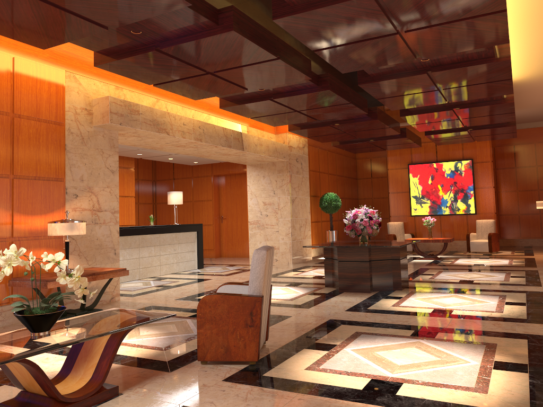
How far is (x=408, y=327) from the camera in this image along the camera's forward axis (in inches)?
199

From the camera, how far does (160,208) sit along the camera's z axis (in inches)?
638

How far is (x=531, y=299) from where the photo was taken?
6.44 meters

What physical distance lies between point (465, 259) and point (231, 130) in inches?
269

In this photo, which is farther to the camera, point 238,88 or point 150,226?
point 150,226

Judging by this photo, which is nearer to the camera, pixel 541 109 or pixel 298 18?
pixel 298 18

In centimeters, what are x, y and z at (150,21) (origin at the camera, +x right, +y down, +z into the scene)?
(-130, -175, 505)

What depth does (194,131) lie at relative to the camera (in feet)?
29.3

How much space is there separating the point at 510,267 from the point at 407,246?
4.68m

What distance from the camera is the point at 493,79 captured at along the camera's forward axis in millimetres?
7388

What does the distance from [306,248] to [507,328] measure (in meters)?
8.46

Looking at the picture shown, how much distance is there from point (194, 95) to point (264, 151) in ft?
12.8

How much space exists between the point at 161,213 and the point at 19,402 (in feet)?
43.5

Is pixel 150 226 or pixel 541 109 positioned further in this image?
pixel 541 109

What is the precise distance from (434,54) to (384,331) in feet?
11.8

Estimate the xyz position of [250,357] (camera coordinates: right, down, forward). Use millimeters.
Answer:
(-174, 1438, 3908)

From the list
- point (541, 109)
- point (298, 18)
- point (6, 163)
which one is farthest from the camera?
point (541, 109)

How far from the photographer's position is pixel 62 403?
3019mm

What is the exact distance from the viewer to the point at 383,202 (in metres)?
18.2

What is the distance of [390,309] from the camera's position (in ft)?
19.8

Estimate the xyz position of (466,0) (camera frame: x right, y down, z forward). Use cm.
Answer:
(191, -180, 459)

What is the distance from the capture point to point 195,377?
369cm

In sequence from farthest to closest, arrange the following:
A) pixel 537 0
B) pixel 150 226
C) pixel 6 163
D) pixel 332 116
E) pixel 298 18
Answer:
pixel 150 226
pixel 332 116
pixel 537 0
pixel 6 163
pixel 298 18
